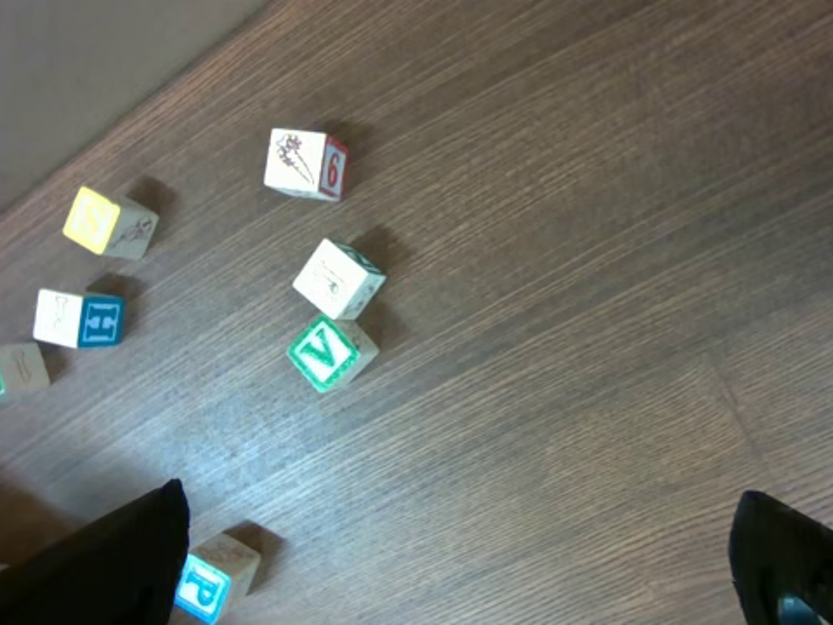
1. Measured from the white cube at <304, 165>, is the green-lettered cube at <332, 349> up or down in the camera frame?
Down
2. The white cube at <304, 165> is where the yellow cube at <111, 224> has to end up. Which way does it move, left or right?
Right
3. Keeping the green-lettered cube at <332, 349> where it is, which way must the yellow cube at <111, 224> be moved to reach it, right or left?
Right
4. For the green-lettered cube at <332, 349> to reach the yellow cube at <111, 224>, which vertical direction in the image does it need to move?
Up
5. If the gripper moves 400 millimetres straight forward, do its fingertips undershoot the position level with the white cube at <304, 165>? Reply YES or NO.
NO
